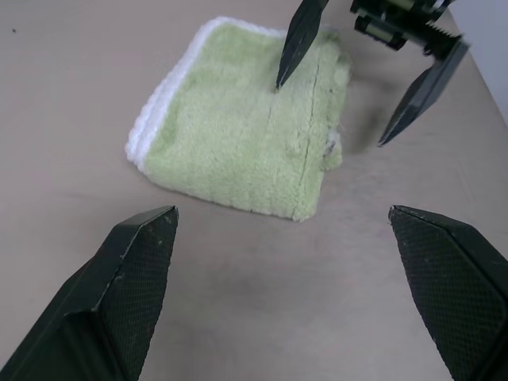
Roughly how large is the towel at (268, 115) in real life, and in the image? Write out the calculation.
Physical size ≈ 12.2 cm
Opposite edges: (153, 93), (336, 129)
Apparent size = √((336 - 153)² + (129 - 93)²) = 187 px
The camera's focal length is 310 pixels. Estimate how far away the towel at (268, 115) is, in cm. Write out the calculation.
Depth = focal length · physical size / apparent size = 310 · 12.2 / 187 = 20.2 cm
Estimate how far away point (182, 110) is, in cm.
19.8
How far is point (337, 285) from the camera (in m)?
0.16
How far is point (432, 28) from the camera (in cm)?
18.6
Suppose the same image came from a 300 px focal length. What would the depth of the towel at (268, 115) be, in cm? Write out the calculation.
Depth = focal length · physical size / apparent size = 300 · 12.2 / 187 = 19.6 cm
